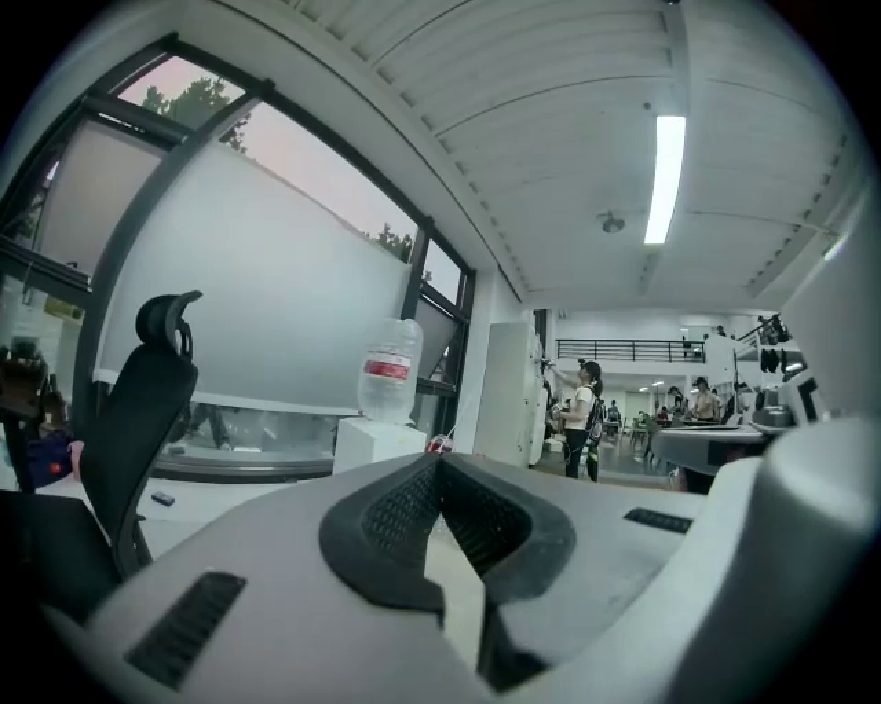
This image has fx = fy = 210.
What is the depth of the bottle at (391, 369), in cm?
89.2
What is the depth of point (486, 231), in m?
2.001
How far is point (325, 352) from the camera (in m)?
1.129
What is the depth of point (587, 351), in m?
6.264
